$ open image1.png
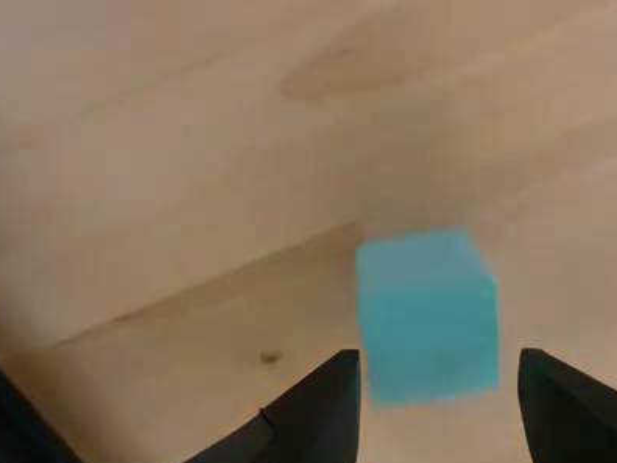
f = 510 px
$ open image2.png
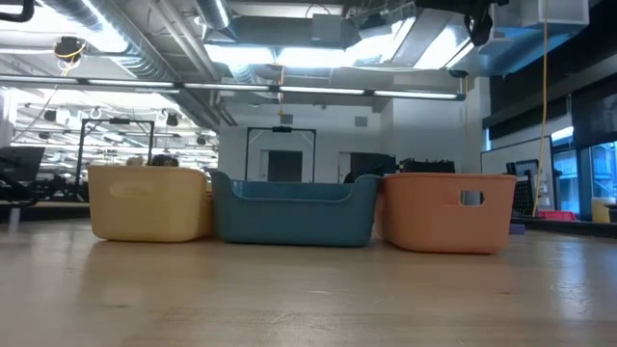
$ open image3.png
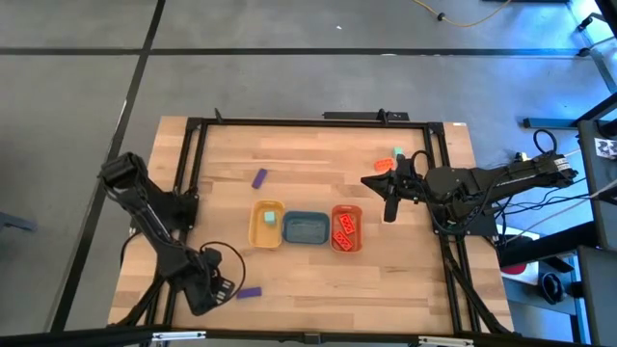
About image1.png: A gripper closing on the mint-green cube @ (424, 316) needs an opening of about 3.3 cm.
